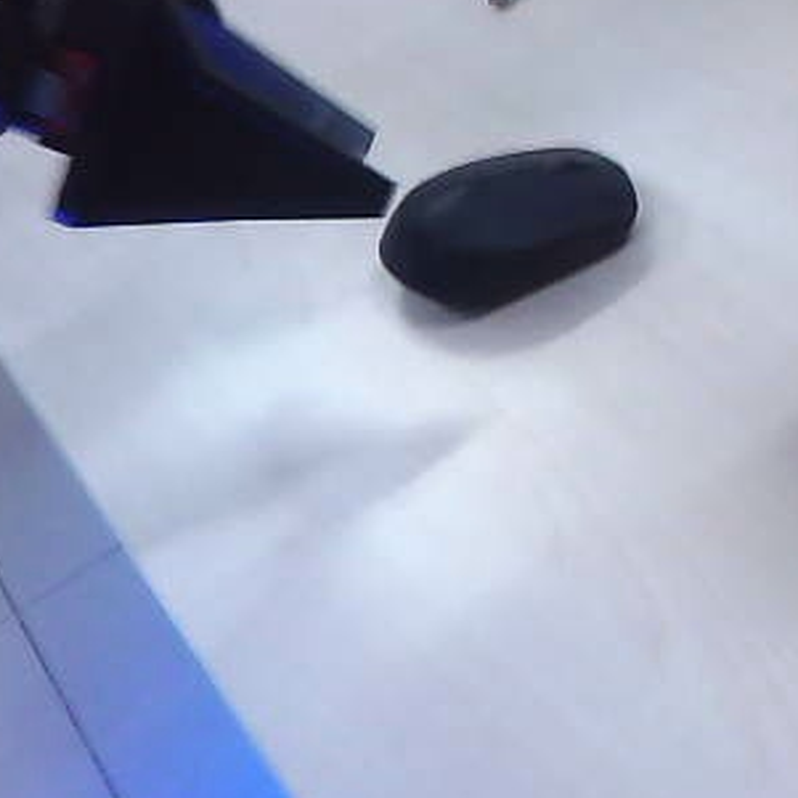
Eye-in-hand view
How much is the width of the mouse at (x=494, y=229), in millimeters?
I'd put it at 54 mm.

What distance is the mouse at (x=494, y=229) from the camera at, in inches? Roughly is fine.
It's roughly 17 in from the lens.

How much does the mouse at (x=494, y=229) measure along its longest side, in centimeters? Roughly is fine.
Around 9 cm long.

